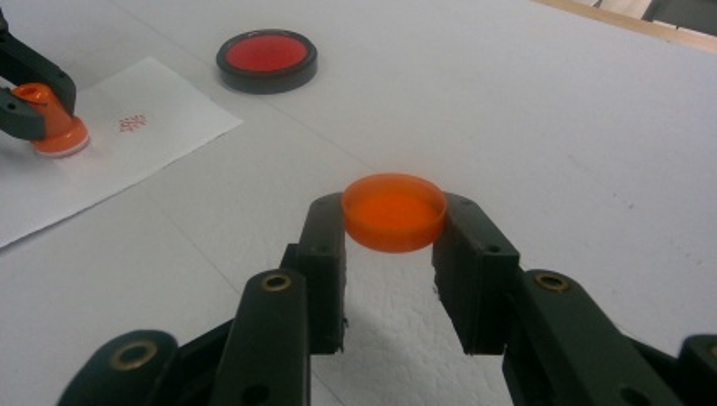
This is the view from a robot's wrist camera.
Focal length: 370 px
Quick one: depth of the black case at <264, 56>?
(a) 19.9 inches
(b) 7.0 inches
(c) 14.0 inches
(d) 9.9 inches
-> (d) 9.9 inches
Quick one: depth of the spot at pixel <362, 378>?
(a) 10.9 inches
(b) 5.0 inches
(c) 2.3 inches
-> (b) 5.0 inches
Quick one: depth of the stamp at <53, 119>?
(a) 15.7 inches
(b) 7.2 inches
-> (b) 7.2 inches
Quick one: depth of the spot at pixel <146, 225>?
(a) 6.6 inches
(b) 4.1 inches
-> (a) 6.6 inches
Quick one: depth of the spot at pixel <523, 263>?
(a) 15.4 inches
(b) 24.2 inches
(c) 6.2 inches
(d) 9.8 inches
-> (c) 6.2 inches
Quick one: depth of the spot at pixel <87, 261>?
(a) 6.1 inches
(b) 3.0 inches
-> (a) 6.1 inches
